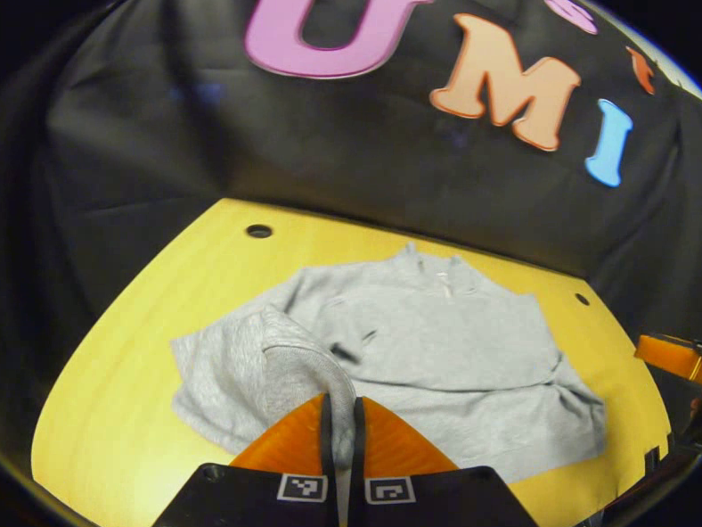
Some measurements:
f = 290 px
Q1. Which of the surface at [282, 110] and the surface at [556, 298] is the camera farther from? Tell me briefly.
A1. the surface at [556, 298]

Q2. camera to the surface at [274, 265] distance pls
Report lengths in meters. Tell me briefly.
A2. 0.442 meters from the camera.

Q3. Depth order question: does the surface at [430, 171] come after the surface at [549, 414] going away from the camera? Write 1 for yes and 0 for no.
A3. 1

